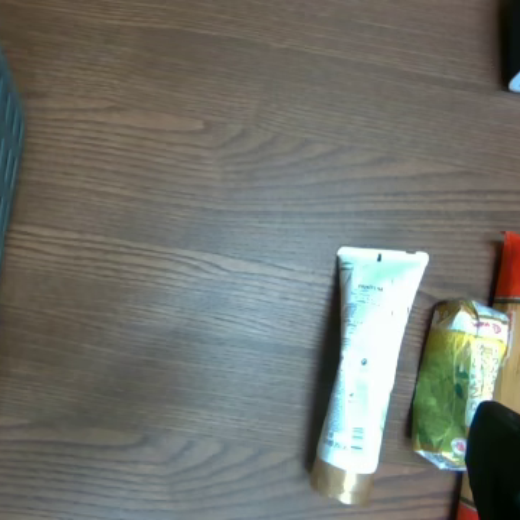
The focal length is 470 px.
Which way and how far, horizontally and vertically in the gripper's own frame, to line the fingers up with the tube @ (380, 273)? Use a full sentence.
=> The sideways and vertical offset from the gripper's axis to the tube @ (380, 273) is 0.140m to the right and 0.112m down.
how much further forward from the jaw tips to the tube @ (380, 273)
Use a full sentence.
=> To be level with the tube @ (380, 273), the gripper must still advance 0.281m.
